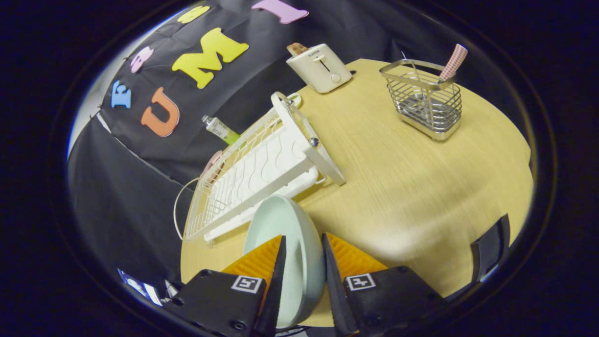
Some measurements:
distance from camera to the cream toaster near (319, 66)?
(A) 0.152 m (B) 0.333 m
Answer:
B
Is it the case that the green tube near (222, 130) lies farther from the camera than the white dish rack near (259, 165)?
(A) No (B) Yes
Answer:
B
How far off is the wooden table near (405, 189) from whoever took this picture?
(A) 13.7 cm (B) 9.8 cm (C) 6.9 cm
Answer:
A
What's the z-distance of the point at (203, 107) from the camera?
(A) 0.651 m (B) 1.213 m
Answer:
A
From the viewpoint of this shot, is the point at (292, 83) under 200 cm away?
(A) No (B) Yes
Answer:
B
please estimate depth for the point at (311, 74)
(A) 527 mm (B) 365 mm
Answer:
B
